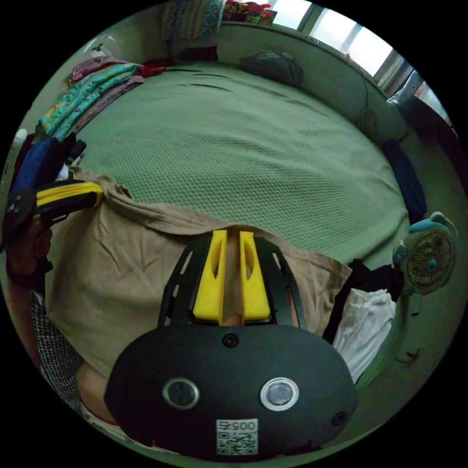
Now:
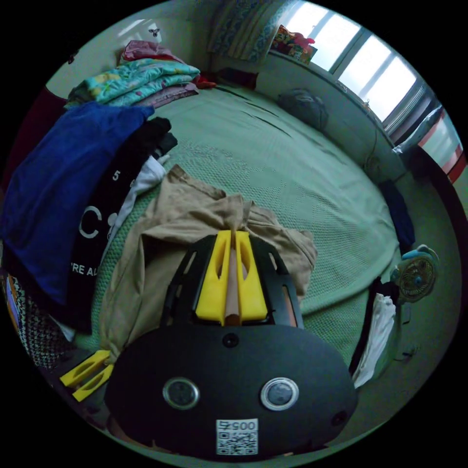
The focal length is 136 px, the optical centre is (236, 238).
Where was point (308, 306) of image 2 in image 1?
[156, 292]
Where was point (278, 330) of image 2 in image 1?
on the gripper
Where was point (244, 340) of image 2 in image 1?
on the gripper
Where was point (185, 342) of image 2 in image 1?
on the gripper
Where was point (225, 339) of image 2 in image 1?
on the gripper
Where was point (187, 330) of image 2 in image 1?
on the gripper
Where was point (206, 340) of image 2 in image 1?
on the gripper
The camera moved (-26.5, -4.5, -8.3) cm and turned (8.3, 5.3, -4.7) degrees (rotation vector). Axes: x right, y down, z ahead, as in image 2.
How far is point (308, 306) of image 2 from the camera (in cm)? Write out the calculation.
Same point in image 1: (156, 292)
Lens distortion: too large to triangulate
Estimated depth ≈ 21.7 cm
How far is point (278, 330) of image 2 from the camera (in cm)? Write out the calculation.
Same point in image 1: it moves with the camera, so can't triangulate
Estimated depth ≈ 4.8 cm
